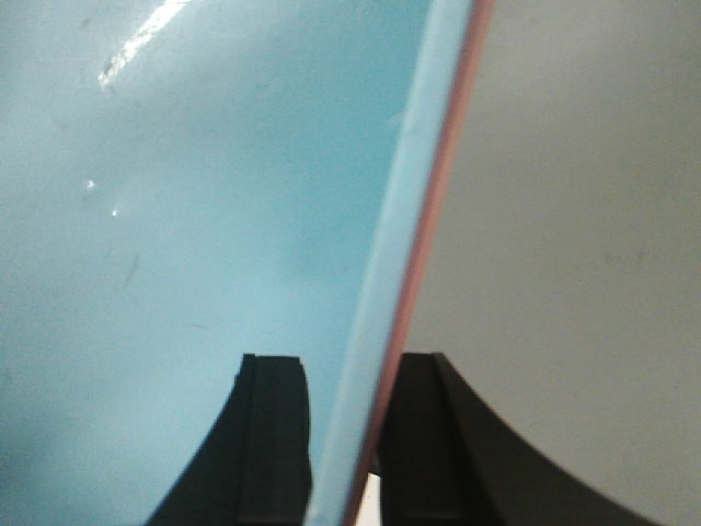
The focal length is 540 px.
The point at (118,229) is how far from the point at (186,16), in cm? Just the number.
7.4

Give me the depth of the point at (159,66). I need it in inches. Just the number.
7.0

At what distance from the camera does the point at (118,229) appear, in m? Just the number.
0.187

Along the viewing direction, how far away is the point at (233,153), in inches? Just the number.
7.2

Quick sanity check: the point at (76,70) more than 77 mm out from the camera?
Yes

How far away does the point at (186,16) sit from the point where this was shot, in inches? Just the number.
6.8

